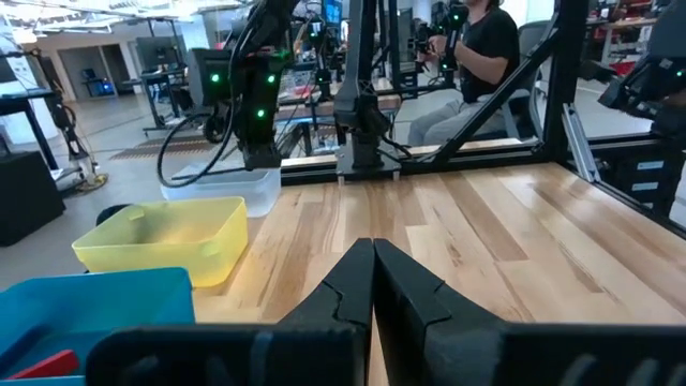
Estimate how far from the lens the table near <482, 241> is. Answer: 44.8cm
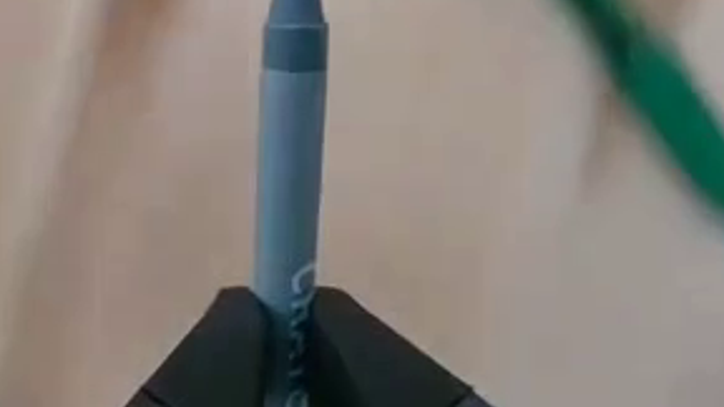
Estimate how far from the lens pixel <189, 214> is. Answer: 16.8cm
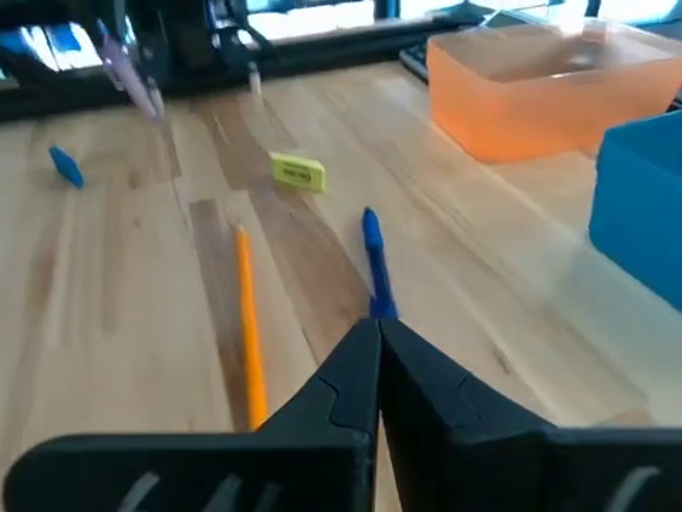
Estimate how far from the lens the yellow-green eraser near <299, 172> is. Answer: 34.4cm
